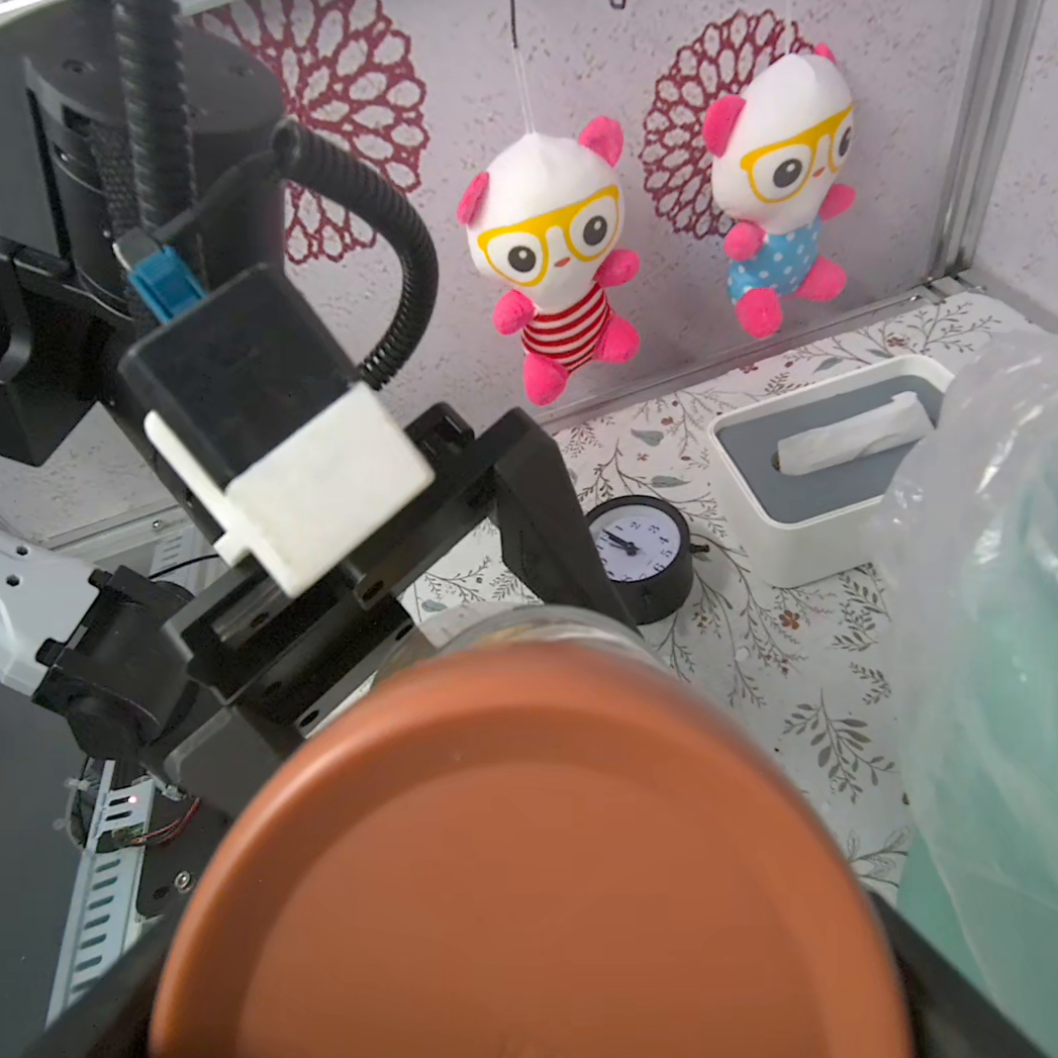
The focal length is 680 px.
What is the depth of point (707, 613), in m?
0.483
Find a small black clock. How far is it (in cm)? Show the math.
Location: (642, 558)
Endpoints: (625, 496), (673, 615)
Apparent span = sqrt((673 - 625)**2 + (615 - 496)**2) = 128 px
Physical span ~ 9.2 cm
Depth = focal length * physical span / apparent span = 680 * 9.2 / 128 = 48.9 cm
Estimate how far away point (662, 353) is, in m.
0.735
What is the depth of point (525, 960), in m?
0.067
